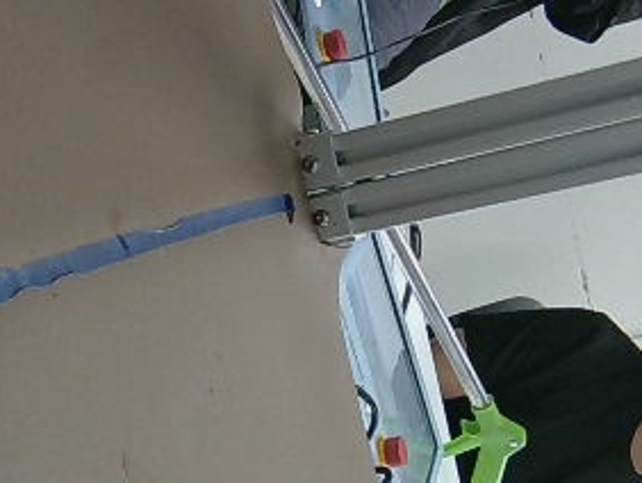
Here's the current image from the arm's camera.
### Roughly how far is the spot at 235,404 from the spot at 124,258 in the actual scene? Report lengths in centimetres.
around 10.7 centimetres

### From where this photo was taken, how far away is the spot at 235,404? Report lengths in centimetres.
around 48.5 centimetres

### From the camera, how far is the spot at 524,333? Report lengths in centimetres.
around 159.8 centimetres

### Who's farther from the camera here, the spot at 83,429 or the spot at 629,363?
the spot at 629,363

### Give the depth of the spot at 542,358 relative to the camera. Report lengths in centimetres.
around 156.8 centimetres

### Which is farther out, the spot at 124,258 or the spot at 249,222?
the spot at 249,222

